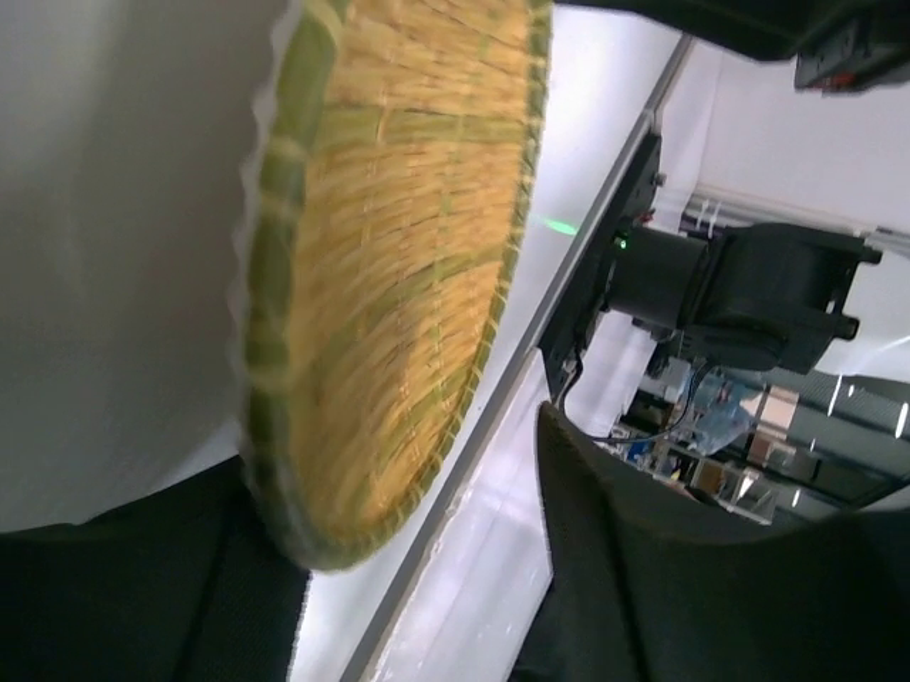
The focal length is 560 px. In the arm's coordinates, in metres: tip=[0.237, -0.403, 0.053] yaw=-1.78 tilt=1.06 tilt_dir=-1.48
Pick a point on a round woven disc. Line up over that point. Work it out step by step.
Round woven disc: at (395, 178)
Going straight down, the gripper lands at: (330, 367)
Offset right in the picture ≈ 0.027 m
Offset up in the picture ≈ 0.050 m
Picture right, in the arm's axes = (cos(yaw), sin(yaw)) = (cos(-1.78), sin(-1.78)) = (-0.208, -0.978)
Picture up, in the arm's axes = (-sin(yaw), cos(yaw)) = (0.978, -0.208)
Move = offset right × picture right + offset up × picture up = 0.027 × (-0.208, -0.978) + 0.050 × (0.978, -0.208) = (0.043, -0.037) m
Goal = tip + move = (0.237, -0.403) + (0.043, -0.037) = (0.280, -0.440) m
Distance to move = √(0.043² + (-0.037)²) = 0.057 m
Lined up already (within 0.02 m)? 0.057 ≥ 0.02, so no
